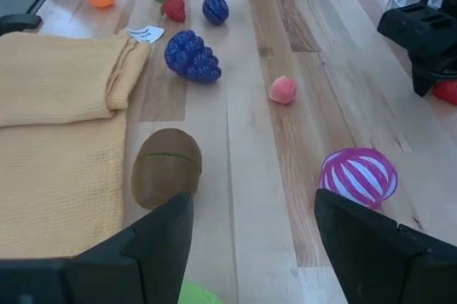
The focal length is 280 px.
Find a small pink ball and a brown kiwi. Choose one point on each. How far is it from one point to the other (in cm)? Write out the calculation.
Small pink ball: at (283, 91), depth: about 28.2 cm
Brown kiwi: at (168, 162), depth: about 19.6 cm
Offset in the image plane: about 12.0 cm
Depth offset = 28.2 - 19.6 = 8.6 cm
Total distance = sqrt(offset in the image plane^2 + depth offset^2) = sqrt(12.0^2 + 8.6^2) = 14.8 cm
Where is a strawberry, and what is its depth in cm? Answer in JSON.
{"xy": [452, 90], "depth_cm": 29.3}
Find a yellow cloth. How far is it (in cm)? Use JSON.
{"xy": [44, 85], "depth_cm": 28.1}
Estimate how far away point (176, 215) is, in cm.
8.2
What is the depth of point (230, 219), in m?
0.219
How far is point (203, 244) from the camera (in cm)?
20.6
